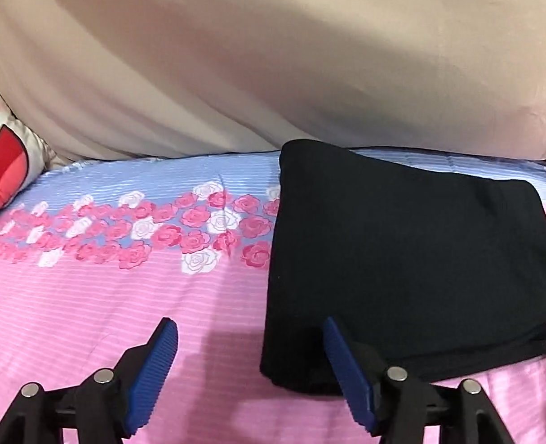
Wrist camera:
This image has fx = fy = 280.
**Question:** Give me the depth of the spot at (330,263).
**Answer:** 15.5 cm

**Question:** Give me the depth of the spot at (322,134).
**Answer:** 33.1 cm

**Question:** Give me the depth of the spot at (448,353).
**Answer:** 11.7 cm

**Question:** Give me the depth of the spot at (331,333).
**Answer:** 10.6 cm

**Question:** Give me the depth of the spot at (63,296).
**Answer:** 20.1 cm

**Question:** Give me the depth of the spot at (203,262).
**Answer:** 23.2 cm

